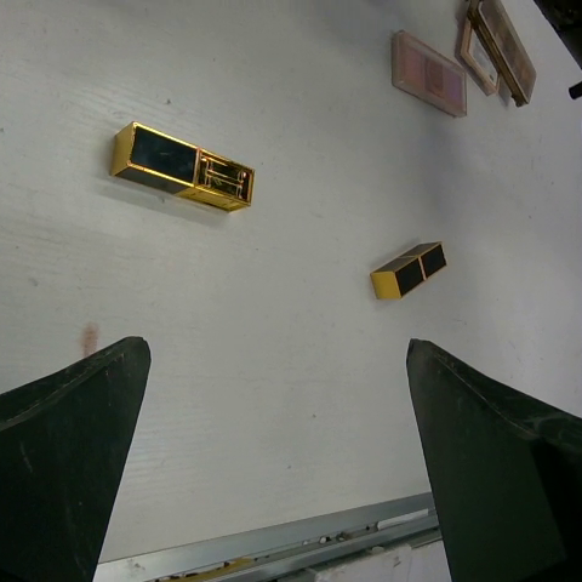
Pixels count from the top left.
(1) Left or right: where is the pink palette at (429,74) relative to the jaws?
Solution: right
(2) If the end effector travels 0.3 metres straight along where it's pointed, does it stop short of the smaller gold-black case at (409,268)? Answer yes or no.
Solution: no
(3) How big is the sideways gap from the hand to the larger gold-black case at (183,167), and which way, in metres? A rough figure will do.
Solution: left by 0.05 metres
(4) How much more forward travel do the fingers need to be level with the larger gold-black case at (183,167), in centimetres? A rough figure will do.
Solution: 12 centimetres
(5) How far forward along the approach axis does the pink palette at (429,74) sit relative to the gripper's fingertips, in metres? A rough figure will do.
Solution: 0.34 metres
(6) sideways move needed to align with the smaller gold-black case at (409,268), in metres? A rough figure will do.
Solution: right by 0.09 metres
